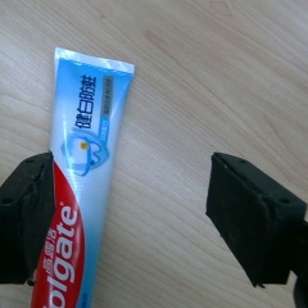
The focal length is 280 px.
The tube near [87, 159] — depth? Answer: 17.2 centimetres
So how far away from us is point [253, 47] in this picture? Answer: 24.4 centimetres
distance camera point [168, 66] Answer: 22.1 centimetres
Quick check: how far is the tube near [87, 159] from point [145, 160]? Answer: 5.1 centimetres
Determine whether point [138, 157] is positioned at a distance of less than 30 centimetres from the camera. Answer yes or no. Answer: yes
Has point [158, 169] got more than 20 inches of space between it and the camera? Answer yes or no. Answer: no
